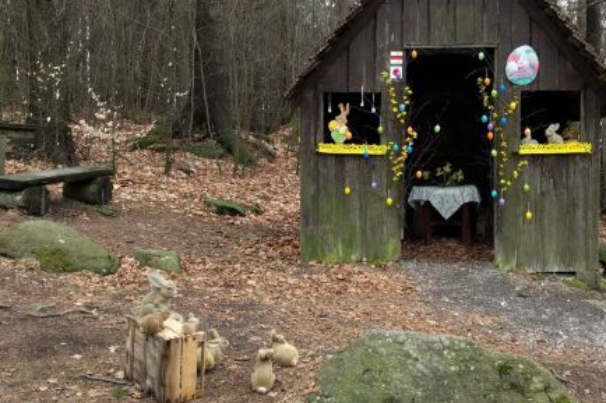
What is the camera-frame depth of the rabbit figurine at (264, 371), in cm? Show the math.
Edges: (263, 348), (263, 394)
True span across the line of sight ≈ 31.8 cm
Apparent span = 394 - 348 = 46 px
Focal length ≈ 700 px
Distance = focal length * true span / apparent span = 700 * 31.8 / 46 = 483.9 cm
